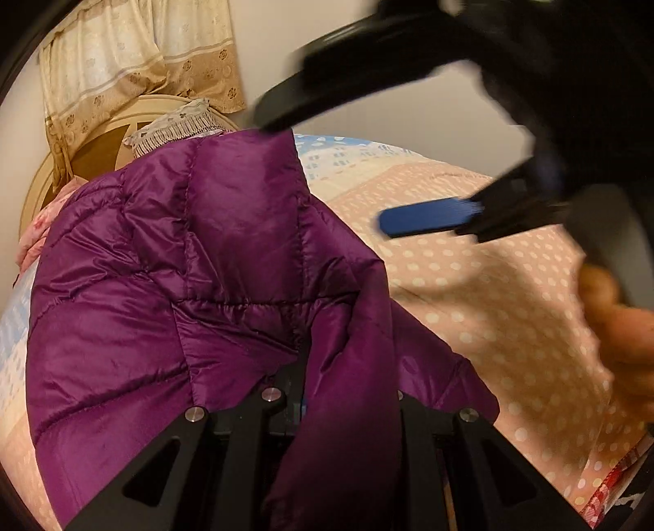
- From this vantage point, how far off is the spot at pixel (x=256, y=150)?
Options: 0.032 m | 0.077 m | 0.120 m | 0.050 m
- 0.120 m
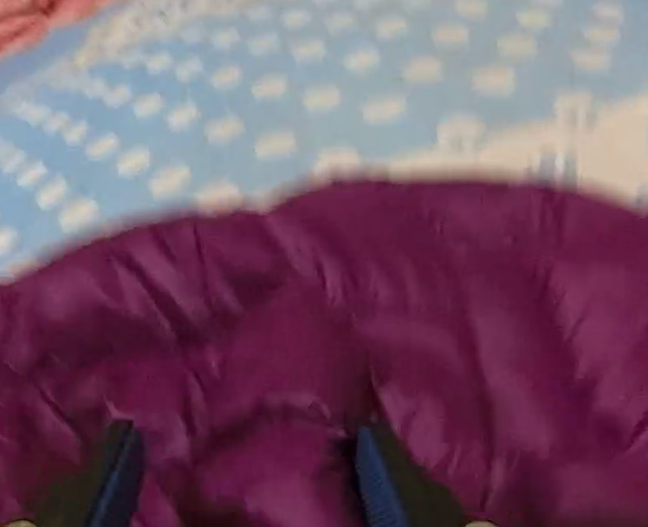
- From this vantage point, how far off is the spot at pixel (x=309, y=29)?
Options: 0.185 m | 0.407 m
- 0.407 m
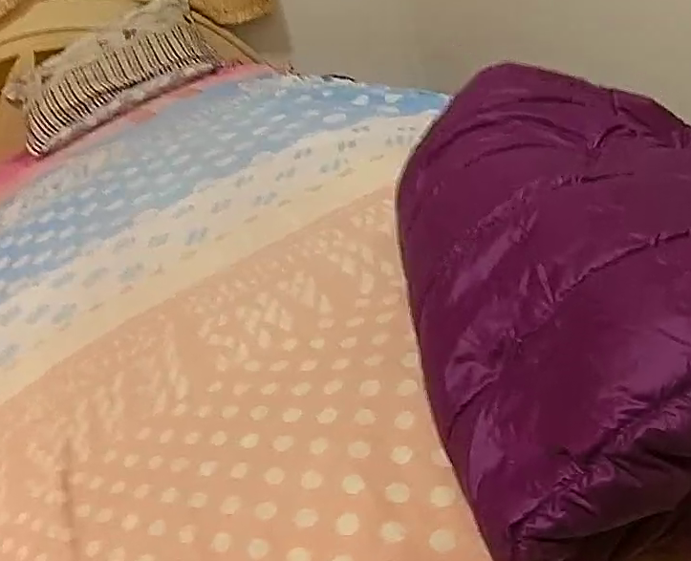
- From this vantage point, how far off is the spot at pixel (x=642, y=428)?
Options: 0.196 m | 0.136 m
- 0.136 m
